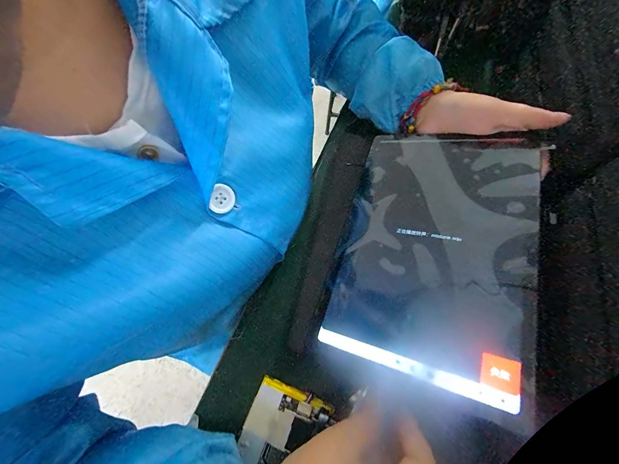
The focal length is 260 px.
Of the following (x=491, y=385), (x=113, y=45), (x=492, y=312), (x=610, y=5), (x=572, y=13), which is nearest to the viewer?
(x=113, y=45)

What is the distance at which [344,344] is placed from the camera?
21.0 centimetres

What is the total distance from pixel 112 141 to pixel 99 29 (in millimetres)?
52

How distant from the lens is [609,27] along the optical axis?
0.240m

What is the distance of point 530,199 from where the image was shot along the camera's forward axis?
0.210 metres

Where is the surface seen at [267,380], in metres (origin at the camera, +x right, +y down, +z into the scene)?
(-0.037, 0.130, 0.227)

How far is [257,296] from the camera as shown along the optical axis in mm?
251

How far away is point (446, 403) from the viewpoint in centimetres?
17.0

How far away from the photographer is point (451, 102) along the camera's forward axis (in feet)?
0.870

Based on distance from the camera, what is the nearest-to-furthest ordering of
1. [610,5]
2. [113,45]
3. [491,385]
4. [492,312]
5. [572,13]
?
1. [113,45]
2. [491,385]
3. [492,312]
4. [610,5]
5. [572,13]

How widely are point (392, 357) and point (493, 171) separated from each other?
186 mm

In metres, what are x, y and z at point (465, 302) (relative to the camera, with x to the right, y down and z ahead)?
(0.117, 0.054, 0.196)

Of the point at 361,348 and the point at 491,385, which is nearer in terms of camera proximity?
the point at 491,385

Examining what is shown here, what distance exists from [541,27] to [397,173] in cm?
24.1

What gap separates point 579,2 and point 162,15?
1.217 ft

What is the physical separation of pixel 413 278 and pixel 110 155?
22.2 cm

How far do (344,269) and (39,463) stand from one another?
0.833 feet

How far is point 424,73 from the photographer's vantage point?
0.272 m

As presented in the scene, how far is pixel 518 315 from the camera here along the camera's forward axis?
7.10 inches

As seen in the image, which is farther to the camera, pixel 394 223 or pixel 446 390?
pixel 394 223

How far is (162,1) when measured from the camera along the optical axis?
0.126 metres

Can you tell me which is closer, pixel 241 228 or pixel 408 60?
pixel 241 228

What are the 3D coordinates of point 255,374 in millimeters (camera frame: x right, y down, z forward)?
(-49, 127, 233)
